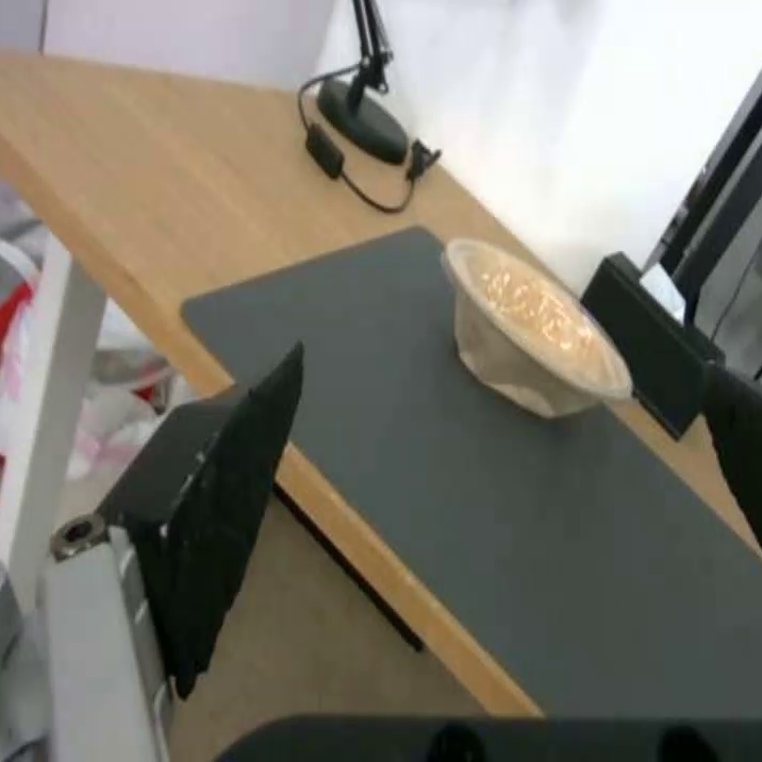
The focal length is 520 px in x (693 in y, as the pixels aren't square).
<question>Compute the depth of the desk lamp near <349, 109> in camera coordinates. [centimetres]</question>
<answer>approx. 75.1 centimetres</answer>
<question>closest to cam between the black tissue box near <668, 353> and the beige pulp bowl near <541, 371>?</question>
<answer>the beige pulp bowl</answer>
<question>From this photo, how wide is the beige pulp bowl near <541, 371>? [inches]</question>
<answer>approx. 6.9 inches</answer>
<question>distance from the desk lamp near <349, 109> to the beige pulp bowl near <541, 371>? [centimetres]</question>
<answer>approx. 46.7 centimetres</answer>
